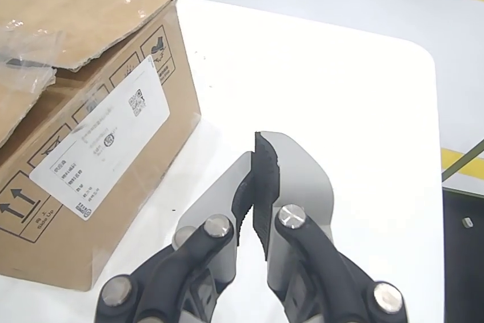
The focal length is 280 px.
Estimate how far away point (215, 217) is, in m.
0.086
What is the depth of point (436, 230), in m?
0.291
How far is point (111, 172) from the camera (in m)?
0.231
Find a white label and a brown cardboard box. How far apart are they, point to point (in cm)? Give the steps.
White label: pixel (84, 167), depth ≈ 20.1 cm
Brown cardboard box: pixel (13, 58), depth ≈ 17.8 cm
Difference across the image ≈ 8.3 cm
Depth difference = 20.1 − 17.8 = 2.3 cm
Straight-line distance = √(difference across the image² + depth difference²) = √(8.3² + 2.3²) = 8.6 cm
